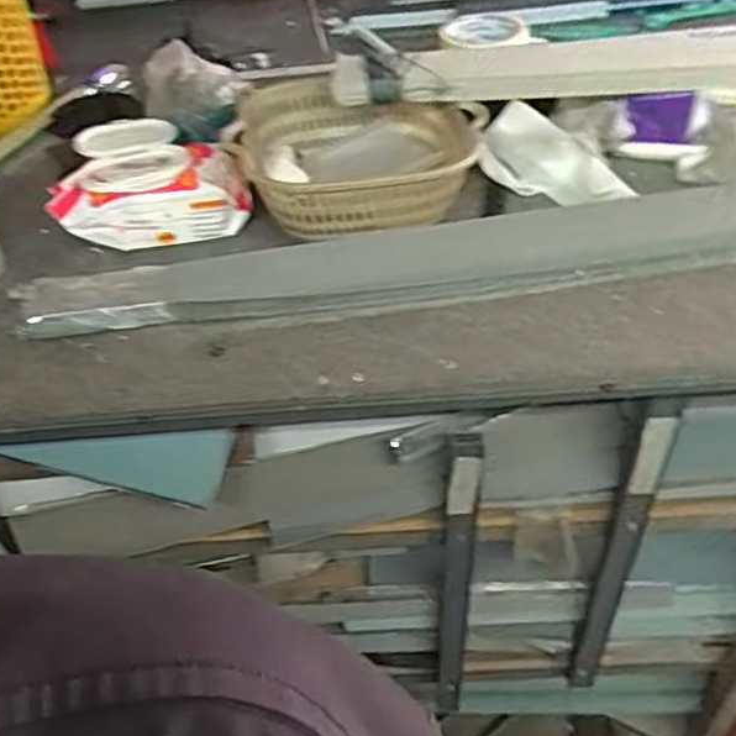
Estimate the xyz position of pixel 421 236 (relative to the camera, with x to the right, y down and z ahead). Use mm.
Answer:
(43, -105, 626)

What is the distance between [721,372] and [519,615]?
17.22 inches

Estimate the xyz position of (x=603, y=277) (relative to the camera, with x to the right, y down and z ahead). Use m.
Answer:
(0.181, -0.070, 0.605)

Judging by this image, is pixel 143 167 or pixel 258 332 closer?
pixel 258 332

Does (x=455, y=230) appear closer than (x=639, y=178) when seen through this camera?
Yes

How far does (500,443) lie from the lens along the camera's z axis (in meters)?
0.698

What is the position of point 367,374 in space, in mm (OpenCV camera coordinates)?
(0, 5, 559)

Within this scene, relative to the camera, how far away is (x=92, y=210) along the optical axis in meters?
0.639

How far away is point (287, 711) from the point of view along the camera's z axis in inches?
6.77

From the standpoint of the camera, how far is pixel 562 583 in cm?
85.4

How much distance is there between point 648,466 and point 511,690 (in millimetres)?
624

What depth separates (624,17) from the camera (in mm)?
980

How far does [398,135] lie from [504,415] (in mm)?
272

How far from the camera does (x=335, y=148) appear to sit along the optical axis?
71.2 cm

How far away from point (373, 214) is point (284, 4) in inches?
21.27

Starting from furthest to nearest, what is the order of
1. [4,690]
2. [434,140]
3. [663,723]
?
[663,723]
[434,140]
[4,690]

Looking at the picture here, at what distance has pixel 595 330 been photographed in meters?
0.573

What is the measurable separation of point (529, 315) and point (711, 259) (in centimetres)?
15.7

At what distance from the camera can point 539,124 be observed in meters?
0.683

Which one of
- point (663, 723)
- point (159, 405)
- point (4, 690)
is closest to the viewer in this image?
point (4, 690)

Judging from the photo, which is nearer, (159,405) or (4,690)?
(4,690)

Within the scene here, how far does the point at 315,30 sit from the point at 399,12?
4.55 inches

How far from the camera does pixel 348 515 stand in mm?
723
